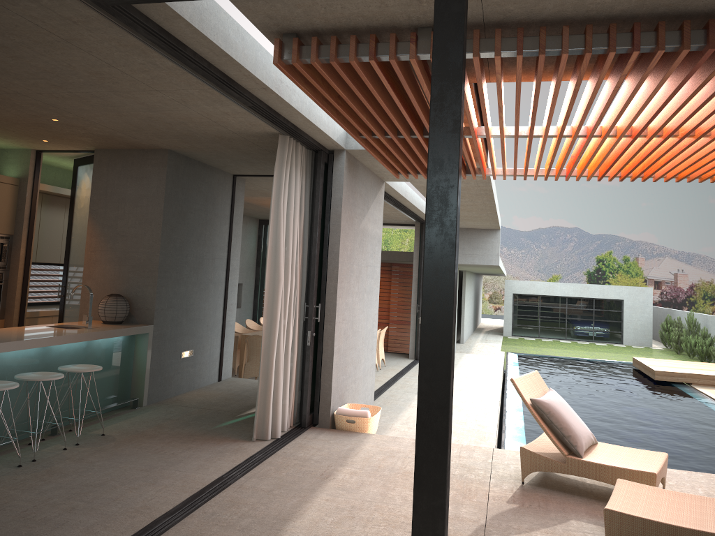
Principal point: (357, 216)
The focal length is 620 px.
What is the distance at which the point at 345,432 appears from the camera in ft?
20.8

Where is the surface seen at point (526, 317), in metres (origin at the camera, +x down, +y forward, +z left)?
(4.99, 30.48, -8.36)

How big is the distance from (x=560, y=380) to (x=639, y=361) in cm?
329

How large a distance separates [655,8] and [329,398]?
16.0 ft

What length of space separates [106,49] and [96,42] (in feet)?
0.43

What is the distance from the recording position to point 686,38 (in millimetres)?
2981

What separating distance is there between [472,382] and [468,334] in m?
17.0

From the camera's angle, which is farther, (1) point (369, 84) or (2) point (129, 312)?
(2) point (129, 312)

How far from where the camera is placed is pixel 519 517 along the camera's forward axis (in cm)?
428

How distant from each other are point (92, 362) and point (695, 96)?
586 centimetres

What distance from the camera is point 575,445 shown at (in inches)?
192

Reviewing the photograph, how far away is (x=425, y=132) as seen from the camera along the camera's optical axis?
5.23m

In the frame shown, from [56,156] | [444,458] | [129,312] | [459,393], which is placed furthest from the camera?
[459,393]

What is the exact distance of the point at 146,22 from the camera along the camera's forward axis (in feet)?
11.2

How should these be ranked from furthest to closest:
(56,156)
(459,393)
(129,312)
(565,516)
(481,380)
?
(481,380), (459,393), (56,156), (129,312), (565,516)

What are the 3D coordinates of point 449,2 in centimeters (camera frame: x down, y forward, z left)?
(-85, 246, -37)

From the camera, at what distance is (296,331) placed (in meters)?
6.39

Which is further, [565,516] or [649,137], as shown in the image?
[649,137]

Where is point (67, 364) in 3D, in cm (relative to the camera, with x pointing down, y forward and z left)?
(143, 594, 280)

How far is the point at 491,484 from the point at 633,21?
3642 millimetres

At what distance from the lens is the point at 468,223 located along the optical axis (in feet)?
47.9

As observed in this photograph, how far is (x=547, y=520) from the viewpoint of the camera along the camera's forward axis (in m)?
4.25

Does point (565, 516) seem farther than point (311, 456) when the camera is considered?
No
